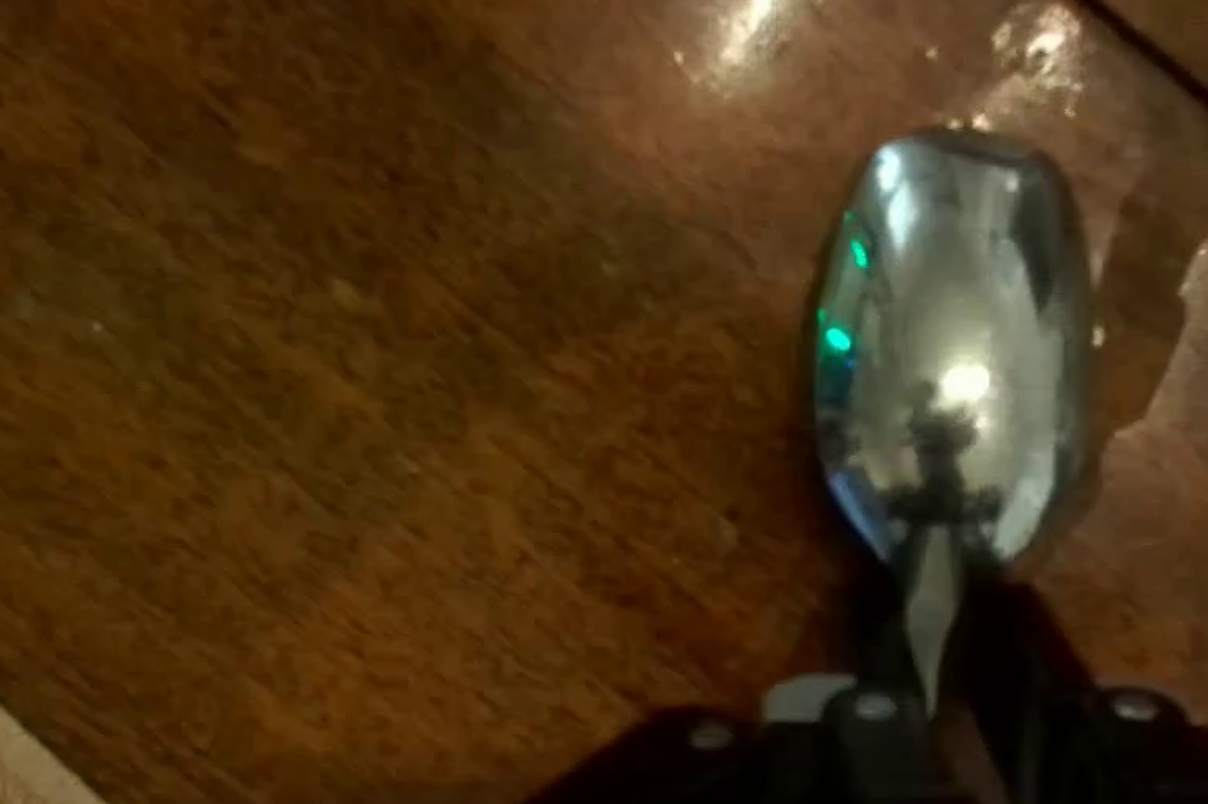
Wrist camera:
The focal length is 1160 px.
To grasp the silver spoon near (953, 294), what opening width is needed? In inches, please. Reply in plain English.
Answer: The width across the silver spoon near (953, 294) works out to 1.5 inches.
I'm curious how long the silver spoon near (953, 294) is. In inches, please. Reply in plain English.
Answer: Along its longest axis, the silver spoon near (953, 294) measures 2.5 inches.
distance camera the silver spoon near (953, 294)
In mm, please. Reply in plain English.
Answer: From where the picture was taken, the silver spoon near (953, 294) is about 152 millimeters away.
